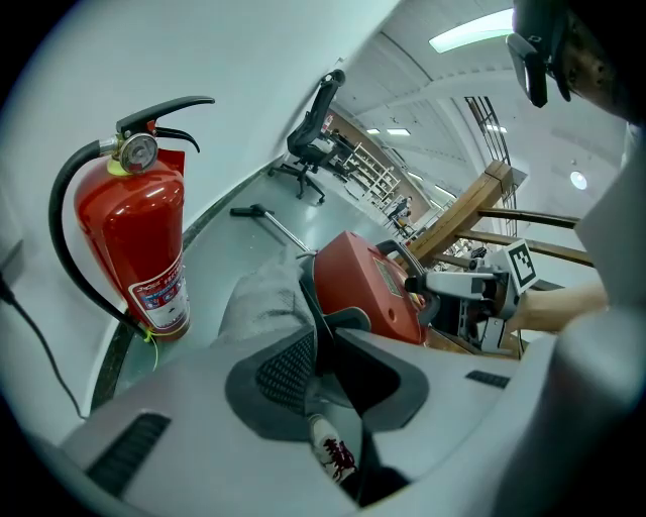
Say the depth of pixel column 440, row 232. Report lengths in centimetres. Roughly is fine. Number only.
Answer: 85
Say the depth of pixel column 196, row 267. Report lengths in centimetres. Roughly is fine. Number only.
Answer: 43
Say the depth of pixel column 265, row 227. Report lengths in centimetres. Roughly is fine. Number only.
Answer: 79
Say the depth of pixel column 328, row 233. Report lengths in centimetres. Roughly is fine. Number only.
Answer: 126
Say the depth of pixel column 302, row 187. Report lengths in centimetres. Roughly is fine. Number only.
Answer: 137
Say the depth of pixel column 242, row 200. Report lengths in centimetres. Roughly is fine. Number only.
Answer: 82
